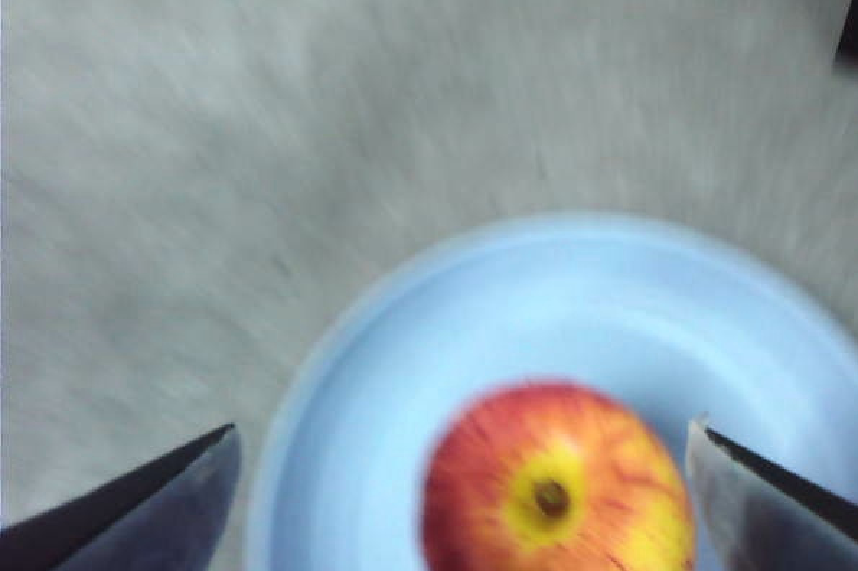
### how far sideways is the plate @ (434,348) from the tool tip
Probably 1.5cm left.

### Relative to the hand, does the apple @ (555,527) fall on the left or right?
I'm going with right.

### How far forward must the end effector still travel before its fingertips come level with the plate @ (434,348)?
About 12.0cm along the axis.

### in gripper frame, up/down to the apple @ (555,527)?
The apple @ (555,527) is 2.4cm down.

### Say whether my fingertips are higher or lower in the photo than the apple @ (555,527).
The fingertips are higher in the photo.

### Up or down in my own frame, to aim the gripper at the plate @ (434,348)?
Shift down.

